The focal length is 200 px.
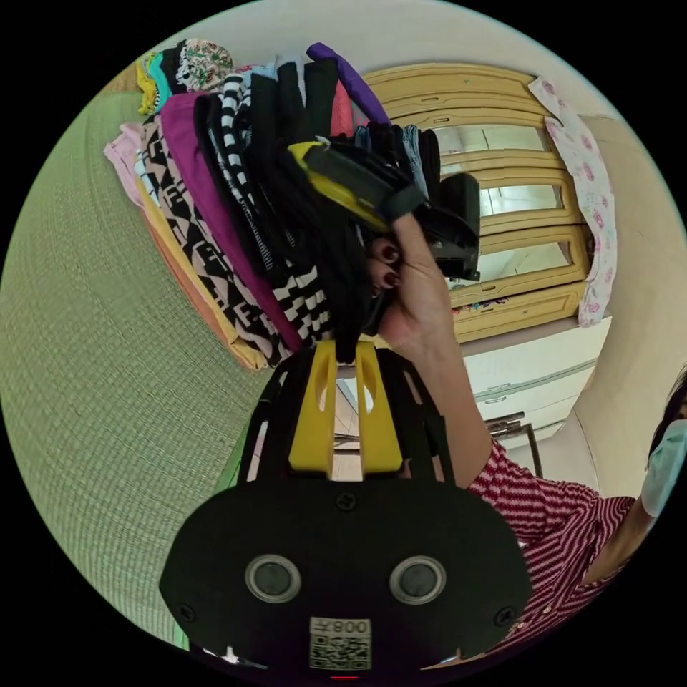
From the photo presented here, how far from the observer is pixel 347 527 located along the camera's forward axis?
0.040 metres

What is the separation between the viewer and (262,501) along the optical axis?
0.147ft

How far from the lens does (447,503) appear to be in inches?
1.71

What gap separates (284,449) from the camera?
6.5 cm

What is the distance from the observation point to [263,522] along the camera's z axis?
0.131ft

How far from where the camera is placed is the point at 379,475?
0.061 m

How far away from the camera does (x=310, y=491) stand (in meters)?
0.048

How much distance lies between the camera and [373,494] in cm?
4.8

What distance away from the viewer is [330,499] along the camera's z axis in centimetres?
4.7
